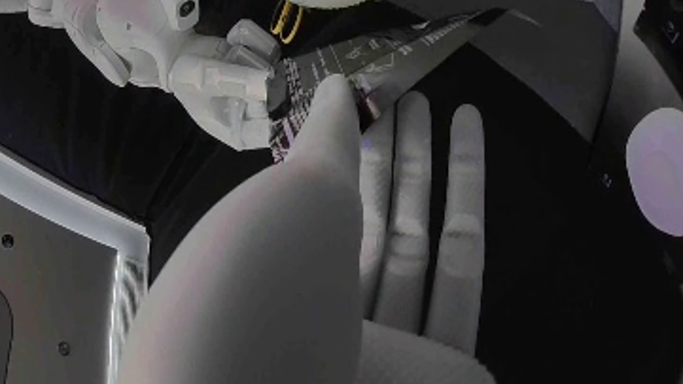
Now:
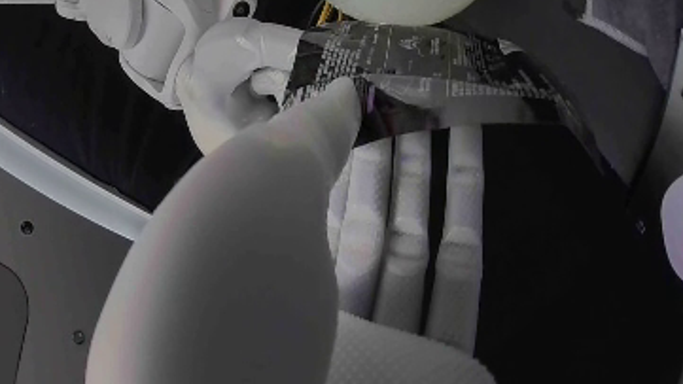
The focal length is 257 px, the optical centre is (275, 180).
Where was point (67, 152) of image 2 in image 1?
[45, 162]
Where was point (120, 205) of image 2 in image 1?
[100, 213]
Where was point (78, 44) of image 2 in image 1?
[52, 52]
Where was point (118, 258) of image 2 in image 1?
[103, 267]
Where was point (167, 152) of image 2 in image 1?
[144, 160]
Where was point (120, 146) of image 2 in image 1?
[97, 153]
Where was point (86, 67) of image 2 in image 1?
[61, 75]
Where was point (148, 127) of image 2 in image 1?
[125, 133]
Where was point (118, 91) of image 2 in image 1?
[93, 98]
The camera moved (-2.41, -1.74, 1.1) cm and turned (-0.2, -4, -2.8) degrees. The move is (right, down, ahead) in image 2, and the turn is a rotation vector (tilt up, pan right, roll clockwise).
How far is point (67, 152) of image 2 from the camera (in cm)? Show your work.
Same point in image 1: (45, 162)
Lens distortion: too large to triangulate
Depth by eye ≈ 128.5 cm
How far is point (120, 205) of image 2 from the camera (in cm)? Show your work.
Same point in image 1: (100, 213)
Lens distortion: too large to triangulate
Depth by eye ≈ 149.7 cm
